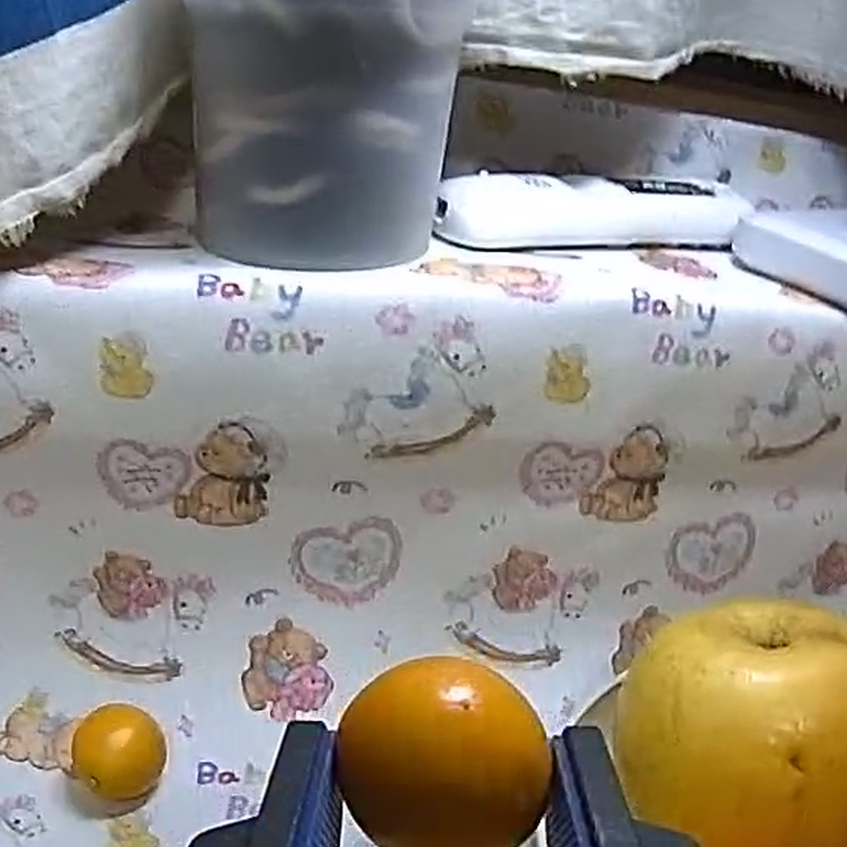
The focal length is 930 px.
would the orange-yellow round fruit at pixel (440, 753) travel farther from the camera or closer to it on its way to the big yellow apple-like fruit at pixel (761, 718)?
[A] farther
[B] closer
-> A
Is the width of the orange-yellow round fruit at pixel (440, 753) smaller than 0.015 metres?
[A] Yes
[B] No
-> B
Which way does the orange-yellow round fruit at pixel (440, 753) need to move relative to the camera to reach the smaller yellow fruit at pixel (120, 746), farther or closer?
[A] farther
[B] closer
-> A
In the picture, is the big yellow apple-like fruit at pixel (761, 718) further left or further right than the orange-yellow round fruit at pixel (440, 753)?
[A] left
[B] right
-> B
